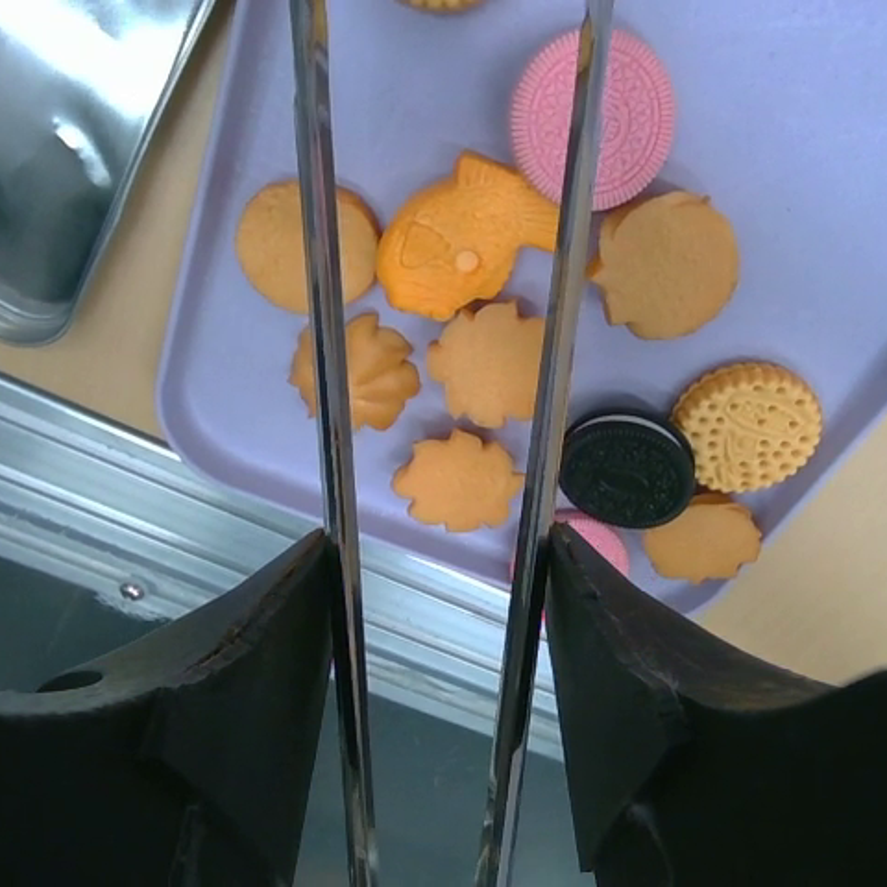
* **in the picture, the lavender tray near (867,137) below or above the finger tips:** above
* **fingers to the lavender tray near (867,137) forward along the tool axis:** 11.2 centimeters
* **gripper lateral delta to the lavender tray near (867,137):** 11.6 centimeters right
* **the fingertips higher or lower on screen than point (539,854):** higher
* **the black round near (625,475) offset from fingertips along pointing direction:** 6.8 centimeters
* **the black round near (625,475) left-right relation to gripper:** right
